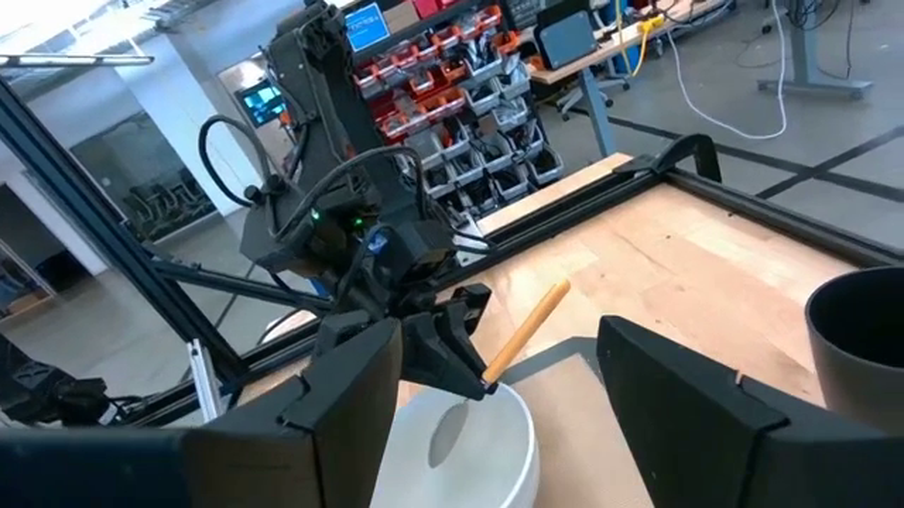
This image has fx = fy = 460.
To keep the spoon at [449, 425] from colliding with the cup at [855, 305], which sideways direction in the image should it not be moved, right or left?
right
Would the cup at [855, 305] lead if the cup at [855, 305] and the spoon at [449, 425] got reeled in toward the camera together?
yes
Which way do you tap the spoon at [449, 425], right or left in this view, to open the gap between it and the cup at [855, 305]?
left
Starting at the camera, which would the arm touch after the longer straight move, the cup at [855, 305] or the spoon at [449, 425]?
the spoon
